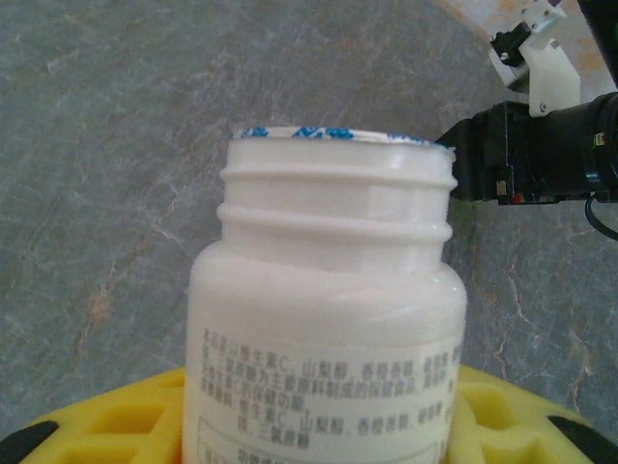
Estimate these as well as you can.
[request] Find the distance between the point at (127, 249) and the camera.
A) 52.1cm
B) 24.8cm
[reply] B
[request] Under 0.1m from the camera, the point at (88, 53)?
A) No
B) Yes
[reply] A
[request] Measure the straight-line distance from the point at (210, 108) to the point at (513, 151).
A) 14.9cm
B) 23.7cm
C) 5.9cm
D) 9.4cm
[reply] B
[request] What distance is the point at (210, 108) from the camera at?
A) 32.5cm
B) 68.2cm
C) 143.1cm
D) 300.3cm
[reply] A
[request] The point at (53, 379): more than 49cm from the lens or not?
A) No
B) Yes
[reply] A
